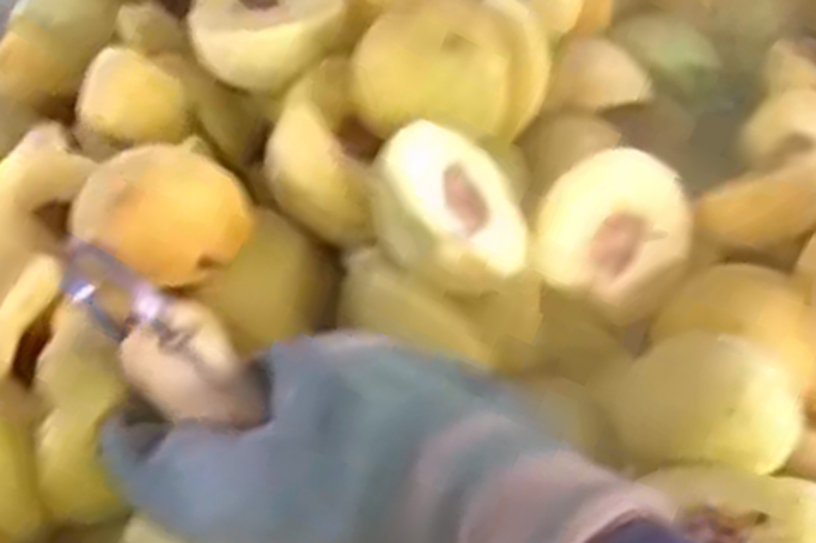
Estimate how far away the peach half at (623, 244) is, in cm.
50.7
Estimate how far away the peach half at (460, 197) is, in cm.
46.5
